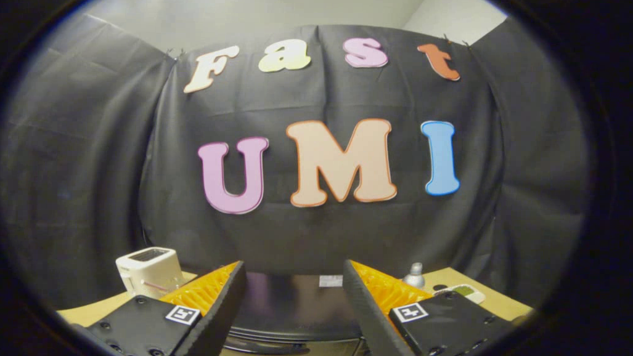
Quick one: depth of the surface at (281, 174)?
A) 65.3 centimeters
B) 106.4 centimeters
A
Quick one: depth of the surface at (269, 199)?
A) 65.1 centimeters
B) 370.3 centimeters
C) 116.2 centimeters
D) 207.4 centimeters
A
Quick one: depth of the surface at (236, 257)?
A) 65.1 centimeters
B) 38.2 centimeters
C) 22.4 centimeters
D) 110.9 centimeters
A
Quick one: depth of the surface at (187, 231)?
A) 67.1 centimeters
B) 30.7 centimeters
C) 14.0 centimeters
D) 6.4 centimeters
A
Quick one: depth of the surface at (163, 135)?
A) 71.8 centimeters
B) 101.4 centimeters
A
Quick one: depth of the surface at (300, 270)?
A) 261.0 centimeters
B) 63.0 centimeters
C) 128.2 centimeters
B
